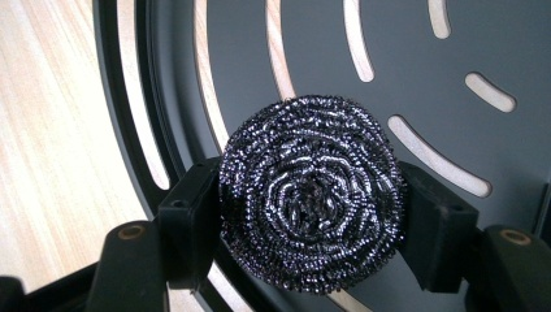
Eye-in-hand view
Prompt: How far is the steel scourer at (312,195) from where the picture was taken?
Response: 6.5 centimeters, roughly.

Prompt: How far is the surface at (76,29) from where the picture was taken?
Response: 16.5 centimeters, roughly.

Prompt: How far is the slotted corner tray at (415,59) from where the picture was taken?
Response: 13.7 centimeters, roughly.

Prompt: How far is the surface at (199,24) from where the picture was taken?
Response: 15.3 centimeters, roughly.

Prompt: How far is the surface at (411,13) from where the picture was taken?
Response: 13.8 centimeters, roughly.

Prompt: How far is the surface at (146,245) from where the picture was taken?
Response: 6.0 centimeters, roughly.

